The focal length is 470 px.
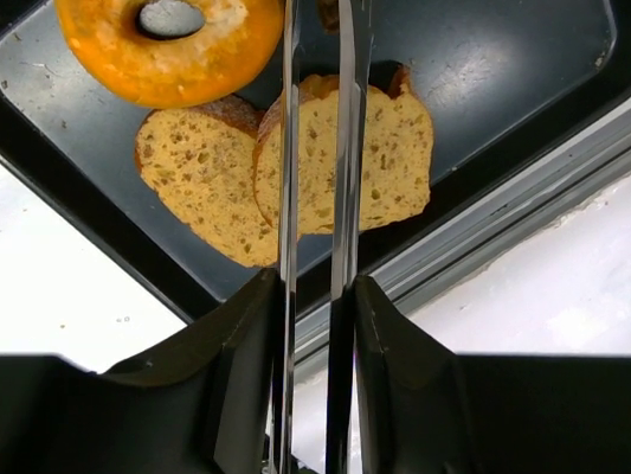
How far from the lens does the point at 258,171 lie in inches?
8.94

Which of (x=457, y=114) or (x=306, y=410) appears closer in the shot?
(x=457, y=114)

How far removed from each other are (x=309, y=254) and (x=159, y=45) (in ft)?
0.521

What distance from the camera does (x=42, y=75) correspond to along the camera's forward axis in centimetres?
23.7

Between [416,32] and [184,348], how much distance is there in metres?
0.235

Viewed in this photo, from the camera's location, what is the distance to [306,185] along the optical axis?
24.1cm

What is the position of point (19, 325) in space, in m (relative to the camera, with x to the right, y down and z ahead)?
(-0.189, 0.056, 0.303)

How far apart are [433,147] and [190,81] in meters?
0.157

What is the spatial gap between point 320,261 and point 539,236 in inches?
6.56

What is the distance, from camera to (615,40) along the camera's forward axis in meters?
0.281

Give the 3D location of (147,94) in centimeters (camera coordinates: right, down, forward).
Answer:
(-7.8, -6.6, 21.6)

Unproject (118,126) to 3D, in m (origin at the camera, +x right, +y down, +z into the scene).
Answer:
(-0.107, -0.060, 0.256)

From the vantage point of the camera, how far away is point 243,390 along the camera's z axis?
0.091 metres

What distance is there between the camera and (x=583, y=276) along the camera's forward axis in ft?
1.211

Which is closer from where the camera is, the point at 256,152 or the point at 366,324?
the point at 366,324

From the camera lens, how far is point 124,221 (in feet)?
0.917

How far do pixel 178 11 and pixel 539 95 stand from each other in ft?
0.729

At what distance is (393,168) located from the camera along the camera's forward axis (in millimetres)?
264

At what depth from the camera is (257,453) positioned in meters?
0.106

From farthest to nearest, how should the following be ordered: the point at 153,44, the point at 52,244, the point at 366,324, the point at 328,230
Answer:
the point at 52,244, the point at 328,230, the point at 153,44, the point at 366,324

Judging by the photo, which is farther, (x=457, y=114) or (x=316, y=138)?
(x=457, y=114)

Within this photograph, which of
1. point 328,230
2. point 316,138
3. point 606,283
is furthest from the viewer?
point 606,283

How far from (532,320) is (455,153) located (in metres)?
0.174
